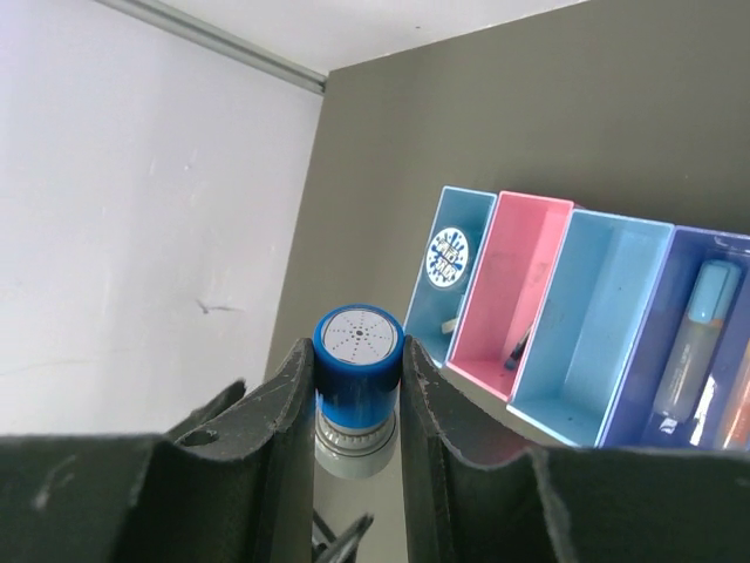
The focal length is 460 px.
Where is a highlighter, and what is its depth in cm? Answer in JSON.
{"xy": [701, 325], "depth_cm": 31.9}
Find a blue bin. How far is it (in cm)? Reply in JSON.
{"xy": [466, 210], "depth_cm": 47.5}
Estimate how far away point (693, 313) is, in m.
0.32
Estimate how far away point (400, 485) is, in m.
0.57
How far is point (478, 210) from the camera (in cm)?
47.8
